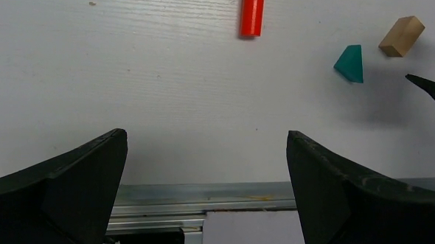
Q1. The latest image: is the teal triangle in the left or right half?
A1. Right

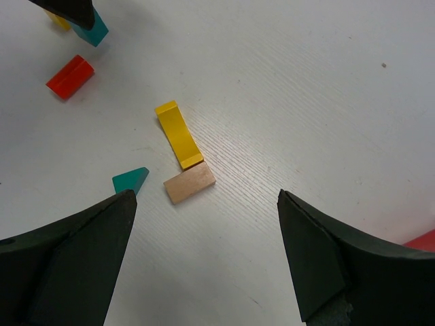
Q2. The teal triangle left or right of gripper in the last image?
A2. Left

